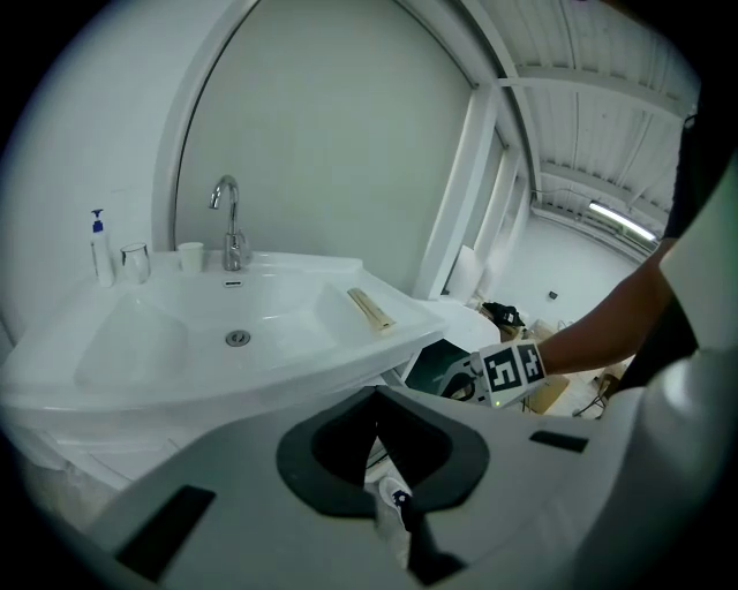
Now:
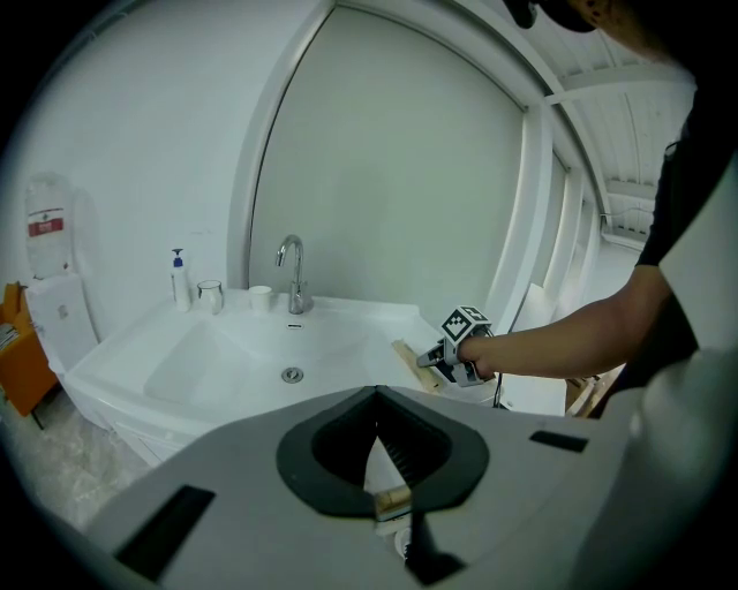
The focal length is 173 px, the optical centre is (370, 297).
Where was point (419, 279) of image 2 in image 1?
[359, 236]
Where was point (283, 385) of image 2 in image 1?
[228, 350]
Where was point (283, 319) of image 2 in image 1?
[219, 278]
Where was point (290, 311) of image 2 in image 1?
[225, 269]
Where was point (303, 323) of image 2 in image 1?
[242, 279]
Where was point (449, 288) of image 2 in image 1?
[388, 246]
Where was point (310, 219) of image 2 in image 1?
[245, 169]
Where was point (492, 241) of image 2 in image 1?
[429, 203]
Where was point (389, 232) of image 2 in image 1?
[329, 186]
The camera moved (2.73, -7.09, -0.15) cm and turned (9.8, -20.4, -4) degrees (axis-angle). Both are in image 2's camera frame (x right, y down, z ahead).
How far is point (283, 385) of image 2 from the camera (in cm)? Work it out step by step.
Match in image 1: (228, 350)
Lens distortion: too large to triangulate
Estimated depth ≈ 43.9 cm
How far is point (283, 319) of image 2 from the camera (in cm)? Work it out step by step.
Match in image 1: (219, 278)
Lens distortion: too large to triangulate
Estimated depth ≈ 52.8 cm
